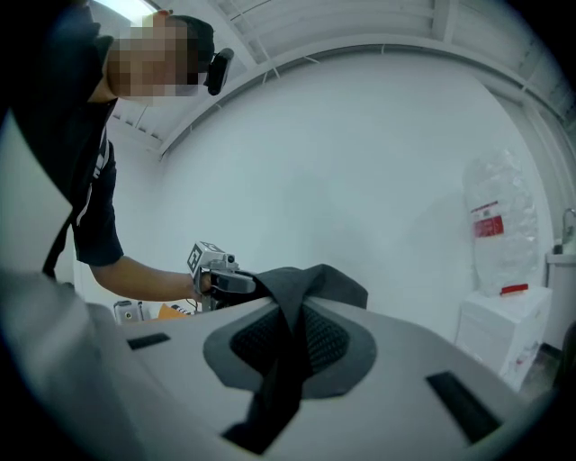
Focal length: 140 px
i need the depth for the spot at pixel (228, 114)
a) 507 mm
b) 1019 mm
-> b
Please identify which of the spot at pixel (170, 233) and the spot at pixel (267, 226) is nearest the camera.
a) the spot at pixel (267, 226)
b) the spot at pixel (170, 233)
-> a
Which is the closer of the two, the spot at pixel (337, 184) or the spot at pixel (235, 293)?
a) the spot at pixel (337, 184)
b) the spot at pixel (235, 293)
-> b
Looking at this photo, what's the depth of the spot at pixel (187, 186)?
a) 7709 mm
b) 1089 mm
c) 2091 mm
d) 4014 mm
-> b
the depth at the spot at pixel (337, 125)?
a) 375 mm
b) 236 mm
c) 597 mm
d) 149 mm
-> c
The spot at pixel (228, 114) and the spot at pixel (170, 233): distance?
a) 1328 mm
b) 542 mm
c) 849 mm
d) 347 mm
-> a
